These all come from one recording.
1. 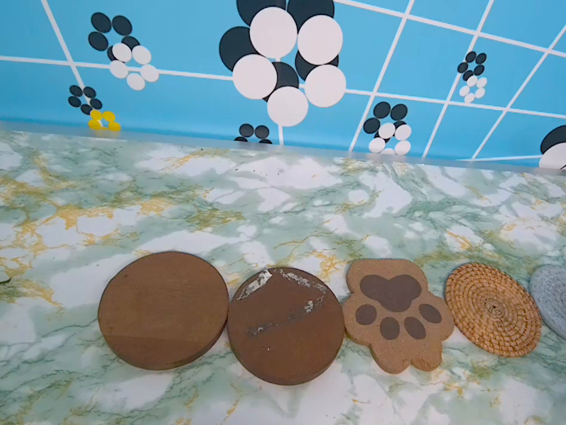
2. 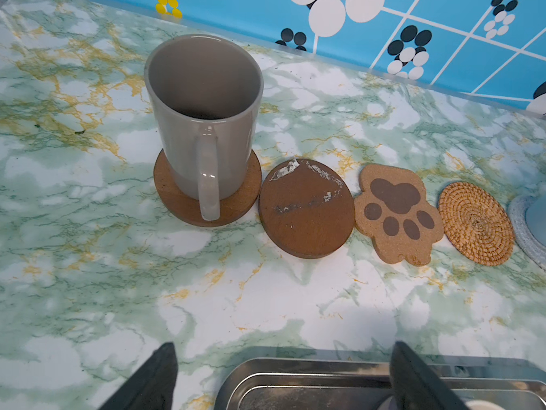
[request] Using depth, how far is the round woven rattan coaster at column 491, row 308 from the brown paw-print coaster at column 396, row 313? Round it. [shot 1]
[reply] I'd say 4 in.
